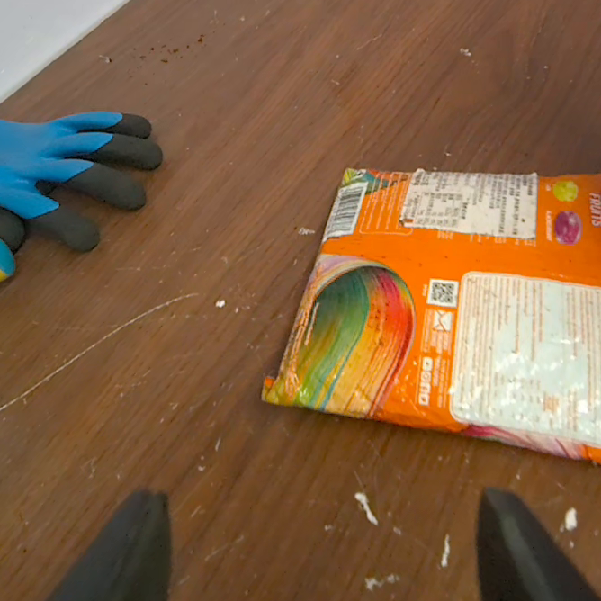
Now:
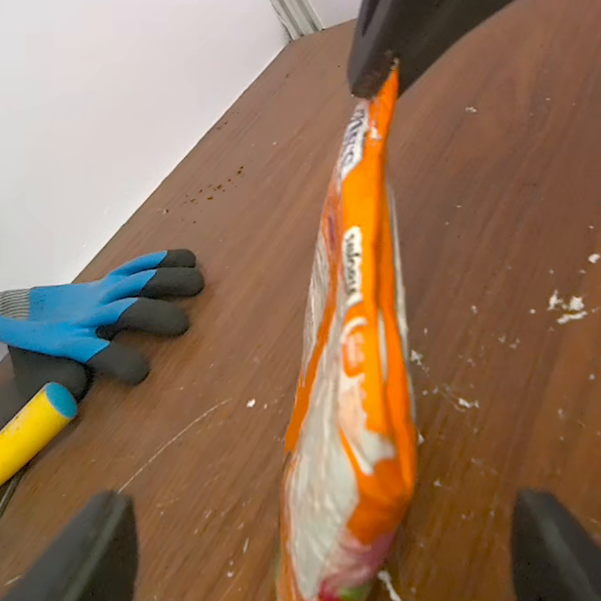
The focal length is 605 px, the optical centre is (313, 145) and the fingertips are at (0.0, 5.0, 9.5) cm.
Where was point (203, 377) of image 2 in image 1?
[164, 263]
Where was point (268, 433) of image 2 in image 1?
[240, 338]
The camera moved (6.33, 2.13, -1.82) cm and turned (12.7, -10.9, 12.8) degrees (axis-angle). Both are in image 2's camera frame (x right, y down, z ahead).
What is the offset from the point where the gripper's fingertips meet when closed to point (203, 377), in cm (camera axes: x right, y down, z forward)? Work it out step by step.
In image 1: (164, 263)
Lens distortion: small
With the camera's turn undone = (164, 263) rotated by (-12.7, 10.9, -12.8) degrees = (321, 425)
Parallax in x = 321 - 203 = 118 px
Pixels from centre = 321 - 313 = 8 px
Depth = (focal length * move right - pixels from centre * move ahead) / parallax = (605 * 6.33 - 8 * (-1.82)) / 118 = (3829.65 - (-14.56)) / 118 = 3844.21 / 118 = 32.6 cm
Right of the camera: about -5.9 cm
Down from the camera: about 11.6 cm
Offset = (right, down, depth) - fingertips = (-5.9, 11.6, 32.6) - (0.0, 5.0, 9.5) = (-5.9, 6.6, 23.1) cm
Between the fingers? no
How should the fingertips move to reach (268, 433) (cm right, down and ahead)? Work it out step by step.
In image 1: (240, 338)
Lens distortion: small
With the camera's turn undone = (240, 338) rotated by (-12.7, 10.9, -12.8) degrees = (419, 499)
Parallax in x = 419 - 268 = 151 px
Pixels from centre = 419 - 313 = 106 px
Depth = (focal length * move right - pixels from centre * move ahead) / parallax = (605 * 6.33 - 106 * (-1.82)) / 151 = (3829.65 - (-192.92)) / 151 = 4022.57 / 151 = 26.6 cm
Right of the camera: about -2.0 cm
Down from the camera: about 11.8 cm
Offset = (right, down, depth) - fingertips = (-2.0, 11.8, 26.6) - (0.0, 5.0, 9.5) = (-2.0, 6.8, 17.1) cm
Between the fingers? no
